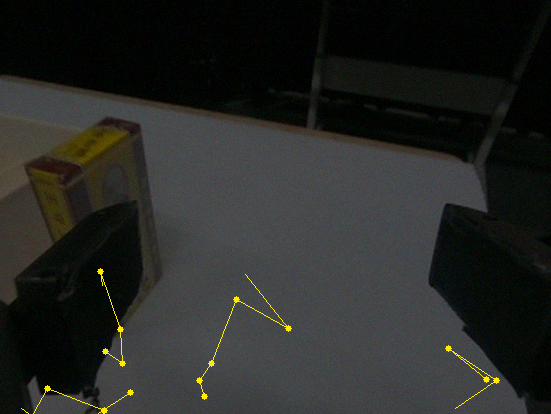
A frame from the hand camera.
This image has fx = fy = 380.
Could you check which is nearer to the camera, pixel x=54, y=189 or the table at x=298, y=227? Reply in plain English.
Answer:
The nearer one is pixel x=54, y=189.
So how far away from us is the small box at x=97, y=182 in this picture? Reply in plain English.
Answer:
I'd estimate 174 millimetres.
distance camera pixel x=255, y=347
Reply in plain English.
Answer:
Somewhere near 232 millimetres.
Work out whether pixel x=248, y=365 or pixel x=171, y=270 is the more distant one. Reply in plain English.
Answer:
Pixel x=171, y=270 is further away.
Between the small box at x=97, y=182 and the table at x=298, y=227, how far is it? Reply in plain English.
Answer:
Estimated: 189 millimetres.
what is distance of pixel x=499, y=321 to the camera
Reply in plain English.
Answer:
77 millimetres, roughly.
